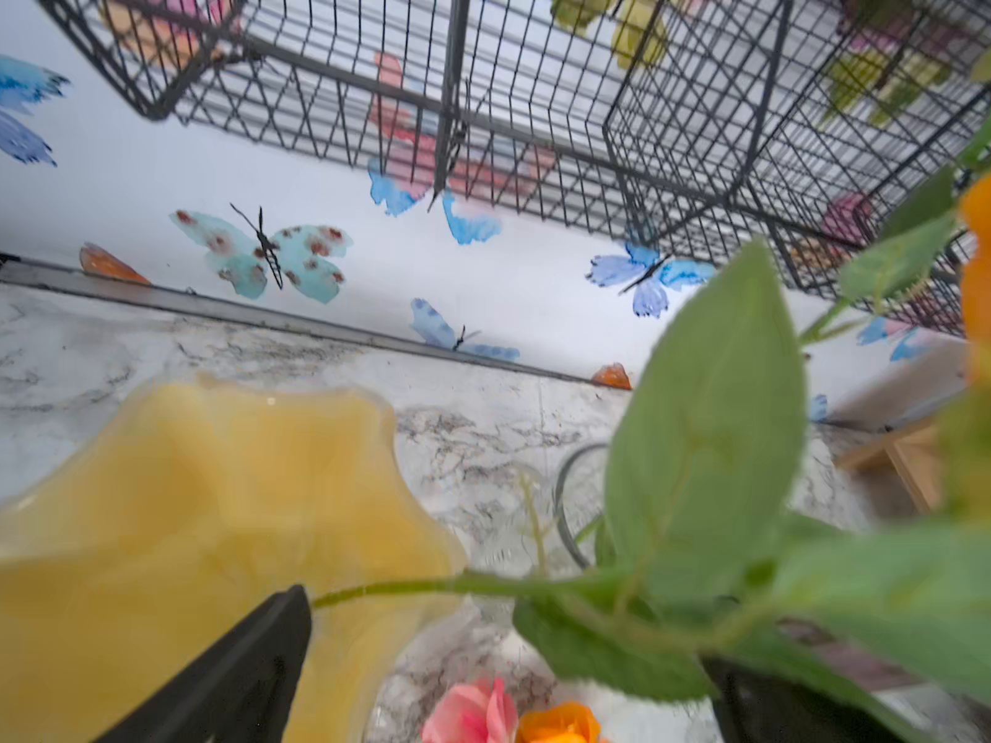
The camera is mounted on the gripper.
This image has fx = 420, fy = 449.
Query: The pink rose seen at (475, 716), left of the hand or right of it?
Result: Left
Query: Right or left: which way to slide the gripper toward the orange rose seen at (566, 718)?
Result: Right
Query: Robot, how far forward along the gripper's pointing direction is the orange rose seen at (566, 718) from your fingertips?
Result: 10.8 centimetres
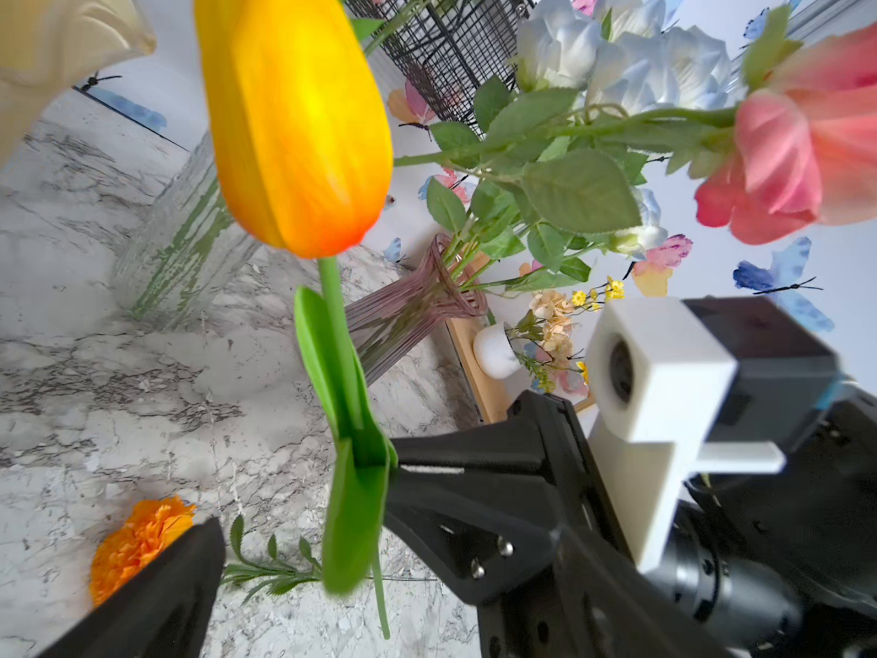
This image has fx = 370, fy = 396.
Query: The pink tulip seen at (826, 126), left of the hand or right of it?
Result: Right
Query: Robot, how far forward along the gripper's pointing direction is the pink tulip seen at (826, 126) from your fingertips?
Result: 9.3 centimetres
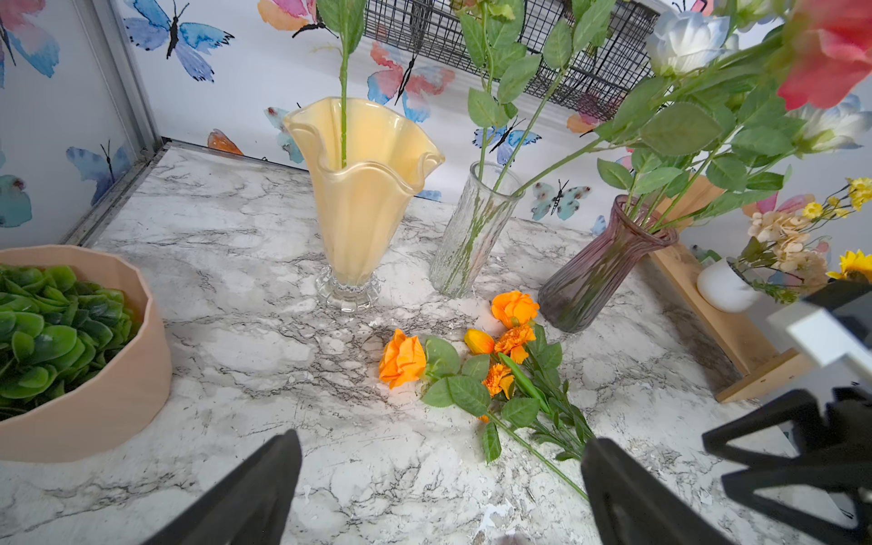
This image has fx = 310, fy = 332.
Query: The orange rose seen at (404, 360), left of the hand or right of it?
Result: Left
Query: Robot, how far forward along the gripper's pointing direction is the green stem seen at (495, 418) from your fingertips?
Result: 20.0 centimetres
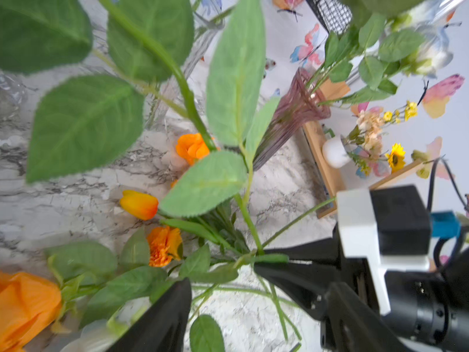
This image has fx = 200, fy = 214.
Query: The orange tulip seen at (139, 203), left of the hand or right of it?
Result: Left
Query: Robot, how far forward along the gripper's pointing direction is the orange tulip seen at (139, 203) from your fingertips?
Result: 14.4 centimetres
